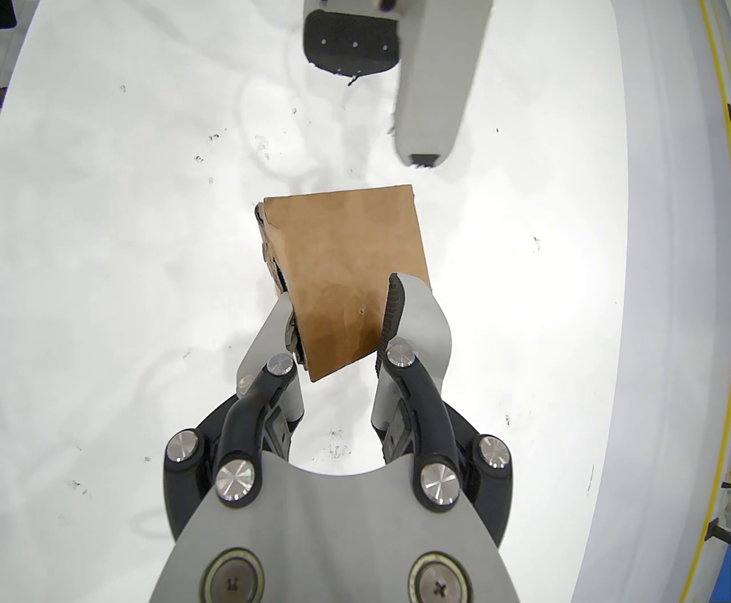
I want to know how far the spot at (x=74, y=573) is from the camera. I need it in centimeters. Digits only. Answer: 18.2
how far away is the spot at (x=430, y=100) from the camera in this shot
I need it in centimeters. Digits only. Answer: 7.8
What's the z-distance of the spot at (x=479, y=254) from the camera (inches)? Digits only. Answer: 9.8
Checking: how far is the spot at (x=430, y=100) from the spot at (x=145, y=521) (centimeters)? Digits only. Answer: 30.2
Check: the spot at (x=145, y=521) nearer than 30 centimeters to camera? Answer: yes
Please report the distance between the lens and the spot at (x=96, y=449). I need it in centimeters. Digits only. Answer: 18.7
